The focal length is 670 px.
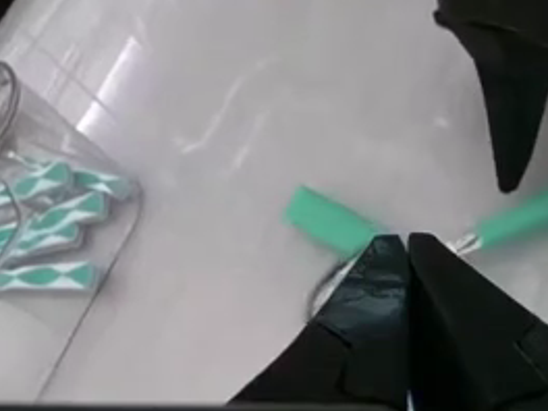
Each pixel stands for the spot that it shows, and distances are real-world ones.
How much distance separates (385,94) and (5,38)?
331 mm

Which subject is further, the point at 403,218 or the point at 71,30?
the point at 71,30

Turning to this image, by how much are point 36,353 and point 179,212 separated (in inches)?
4.15

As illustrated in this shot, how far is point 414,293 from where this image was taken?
0.083 m

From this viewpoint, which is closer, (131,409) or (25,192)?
(131,409)

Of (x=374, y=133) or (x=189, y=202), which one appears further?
(x=189, y=202)

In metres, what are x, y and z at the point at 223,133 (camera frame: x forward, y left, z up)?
(0.376, 0.028, 0.040)

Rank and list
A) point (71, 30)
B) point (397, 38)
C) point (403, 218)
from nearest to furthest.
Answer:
point (403, 218) → point (397, 38) → point (71, 30)

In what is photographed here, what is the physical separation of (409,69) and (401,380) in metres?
0.289

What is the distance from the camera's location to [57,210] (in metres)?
0.392

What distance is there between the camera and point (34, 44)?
50.1 centimetres

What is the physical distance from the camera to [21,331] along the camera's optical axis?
384 mm

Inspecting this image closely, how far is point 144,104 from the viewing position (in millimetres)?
417

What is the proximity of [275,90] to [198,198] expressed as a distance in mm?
73

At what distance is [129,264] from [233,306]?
7.3cm

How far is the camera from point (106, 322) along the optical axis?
1.178 ft

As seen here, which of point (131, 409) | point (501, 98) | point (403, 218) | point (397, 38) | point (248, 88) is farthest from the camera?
point (248, 88)

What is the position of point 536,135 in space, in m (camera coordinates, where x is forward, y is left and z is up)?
(0.258, -0.104, 0.028)

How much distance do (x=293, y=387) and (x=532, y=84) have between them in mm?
217

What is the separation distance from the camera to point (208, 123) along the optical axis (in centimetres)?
38.6

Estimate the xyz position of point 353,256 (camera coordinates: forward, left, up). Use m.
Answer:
(0.297, -0.036, -0.022)

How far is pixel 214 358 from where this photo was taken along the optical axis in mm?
319

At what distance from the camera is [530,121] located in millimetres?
254
